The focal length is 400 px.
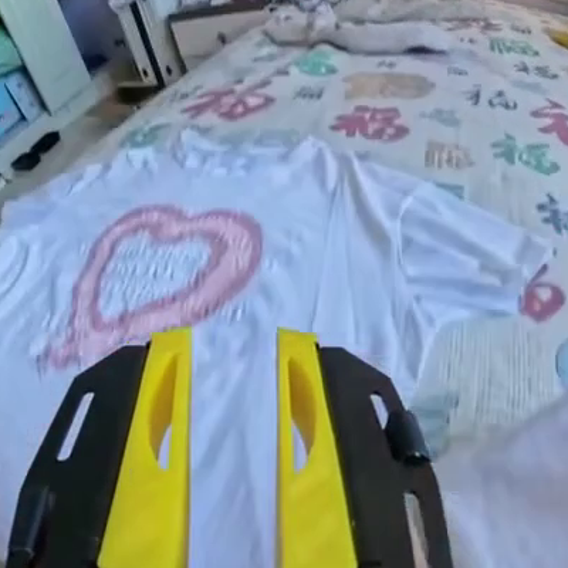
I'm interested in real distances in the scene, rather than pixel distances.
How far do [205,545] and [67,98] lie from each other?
2.636 meters

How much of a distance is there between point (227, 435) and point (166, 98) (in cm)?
86.2

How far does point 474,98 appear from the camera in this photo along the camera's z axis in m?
0.682

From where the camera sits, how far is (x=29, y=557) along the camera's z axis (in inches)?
1.95

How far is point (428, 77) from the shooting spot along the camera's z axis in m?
0.773

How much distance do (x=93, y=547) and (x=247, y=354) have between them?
0.312 meters

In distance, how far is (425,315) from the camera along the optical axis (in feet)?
1.213

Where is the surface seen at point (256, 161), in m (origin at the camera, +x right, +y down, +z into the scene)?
(-0.039, -0.184, 0.588)

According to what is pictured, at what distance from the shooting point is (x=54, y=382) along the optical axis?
368mm

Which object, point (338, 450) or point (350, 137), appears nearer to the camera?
point (338, 450)

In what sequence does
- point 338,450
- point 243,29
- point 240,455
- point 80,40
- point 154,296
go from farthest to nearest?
point 80,40, point 243,29, point 154,296, point 240,455, point 338,450

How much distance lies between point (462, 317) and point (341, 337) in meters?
0.118

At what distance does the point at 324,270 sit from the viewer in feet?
1.381

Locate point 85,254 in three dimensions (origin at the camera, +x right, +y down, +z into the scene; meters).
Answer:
(-0.267, -0.045, 0.502)

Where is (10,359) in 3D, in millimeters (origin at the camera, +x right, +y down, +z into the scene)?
(-322, 82, 395)

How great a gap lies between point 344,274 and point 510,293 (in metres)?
0.171

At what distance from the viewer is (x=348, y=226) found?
464 mm

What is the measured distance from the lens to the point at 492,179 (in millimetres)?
498

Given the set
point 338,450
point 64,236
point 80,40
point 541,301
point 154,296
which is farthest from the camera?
point 80,40

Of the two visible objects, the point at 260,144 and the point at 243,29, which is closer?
the point at 260,144

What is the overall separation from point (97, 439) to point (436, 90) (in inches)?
33.04

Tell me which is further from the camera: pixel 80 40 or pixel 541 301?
pixel 80 40

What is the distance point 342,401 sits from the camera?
0.090m
